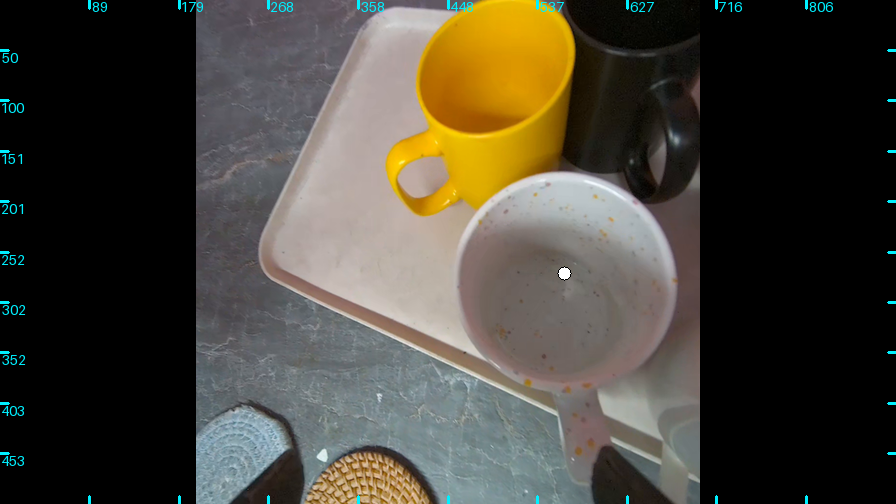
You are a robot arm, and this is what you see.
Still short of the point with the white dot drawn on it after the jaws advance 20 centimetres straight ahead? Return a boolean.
False
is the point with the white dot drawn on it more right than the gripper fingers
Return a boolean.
True
